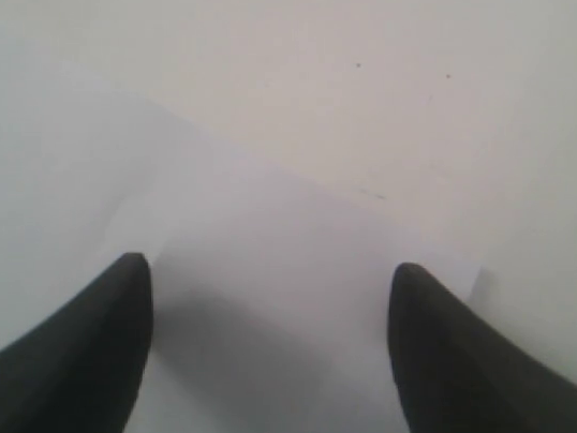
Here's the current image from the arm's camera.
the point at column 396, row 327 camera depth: 11.8 cm.
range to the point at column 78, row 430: 8.2 cm.
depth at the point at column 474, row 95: 13.8 cm.
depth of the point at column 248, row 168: 13.4 cm.
